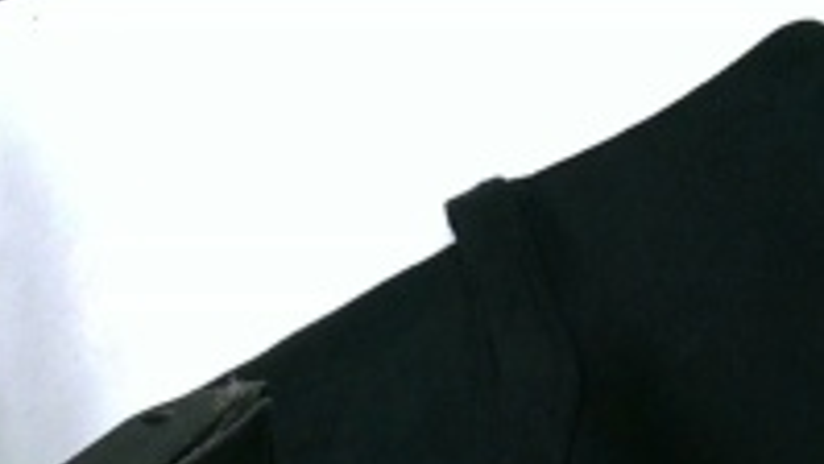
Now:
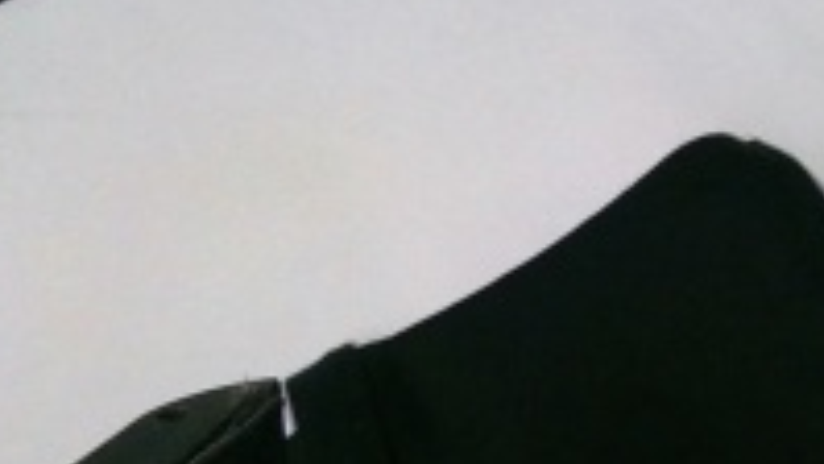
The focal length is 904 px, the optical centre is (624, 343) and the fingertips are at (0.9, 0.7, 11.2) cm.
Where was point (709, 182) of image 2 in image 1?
[804, 59]
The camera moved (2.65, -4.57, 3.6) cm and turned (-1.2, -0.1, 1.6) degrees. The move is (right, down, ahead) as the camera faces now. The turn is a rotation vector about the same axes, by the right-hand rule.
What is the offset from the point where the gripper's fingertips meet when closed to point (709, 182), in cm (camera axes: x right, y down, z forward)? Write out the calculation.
Same point in image 1: (804, 59)
Lens distortion: small
With the camera's turn undone = (804, 59) rotated by (1.2, 0.1, -1.6) degrees = (799, 33)
Parallax in y = 33 - 182 = -149 px
Pixels from centre = 33 - 343 = -310 px
Depth = (focal length · move down - pixels from centre · move ahead) / parallax = (904 · (-4.57) - (-310) · 3.6) / (-149) = (-4131.28 - (-1116)) / (-149) = -3015.28 / (-149) = 20.2 cm
Right of the camera = (x - centre x) · depth / focal length = (709 - 624) · 20.2 / 904 = 1.9 cm
Down from the camera = (y - centre y) · depth / focal length = (182 - 343) · 20.2 / 904 = -3.6 cm
Offset = (right, down, depth) - fingertips = (1.9, -3.6, 20.2) - (0.9, 0.7, 11.2) = (1.0, -4.3, 9.0) cm
Between the fingers? no
